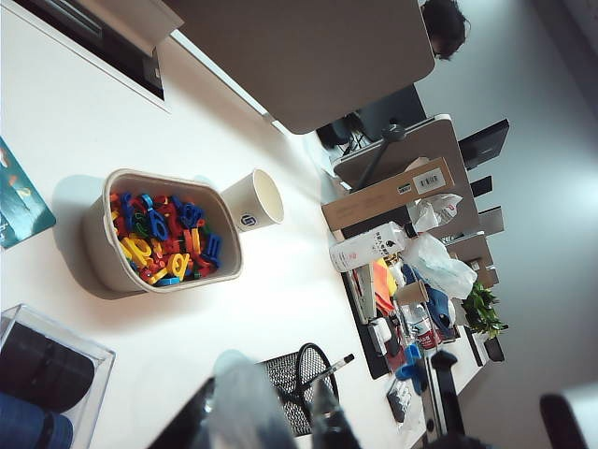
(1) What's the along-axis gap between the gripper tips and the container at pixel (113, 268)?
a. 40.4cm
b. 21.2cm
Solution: b
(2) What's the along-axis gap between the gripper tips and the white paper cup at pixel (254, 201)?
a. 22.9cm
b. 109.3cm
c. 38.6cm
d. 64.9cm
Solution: c
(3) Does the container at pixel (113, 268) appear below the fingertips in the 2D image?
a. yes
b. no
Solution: b
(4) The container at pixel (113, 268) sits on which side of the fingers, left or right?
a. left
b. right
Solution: a
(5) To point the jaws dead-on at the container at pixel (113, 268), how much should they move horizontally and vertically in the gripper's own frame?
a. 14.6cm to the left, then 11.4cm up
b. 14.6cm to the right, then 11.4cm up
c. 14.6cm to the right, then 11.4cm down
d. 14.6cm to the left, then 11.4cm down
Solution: d
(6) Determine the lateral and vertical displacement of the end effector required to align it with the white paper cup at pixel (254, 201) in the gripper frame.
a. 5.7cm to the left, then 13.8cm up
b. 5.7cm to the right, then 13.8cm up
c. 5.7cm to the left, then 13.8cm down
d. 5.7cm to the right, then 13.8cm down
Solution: c
